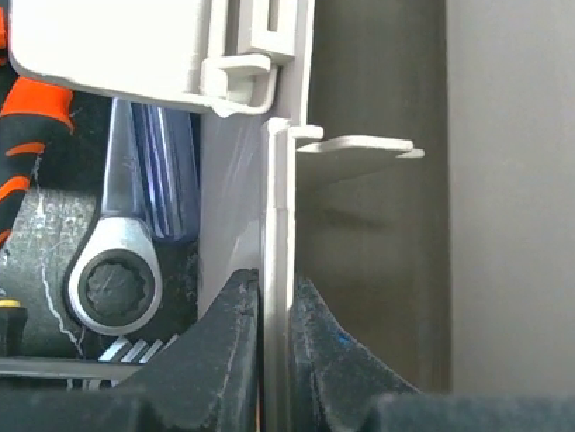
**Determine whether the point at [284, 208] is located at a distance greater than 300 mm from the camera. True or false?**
false

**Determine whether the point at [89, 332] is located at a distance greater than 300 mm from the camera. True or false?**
false

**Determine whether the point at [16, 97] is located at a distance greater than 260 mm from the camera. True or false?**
false

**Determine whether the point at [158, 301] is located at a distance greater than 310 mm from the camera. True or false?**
false

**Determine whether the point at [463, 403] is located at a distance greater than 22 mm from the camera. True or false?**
true

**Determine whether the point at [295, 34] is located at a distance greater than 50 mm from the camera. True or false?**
true

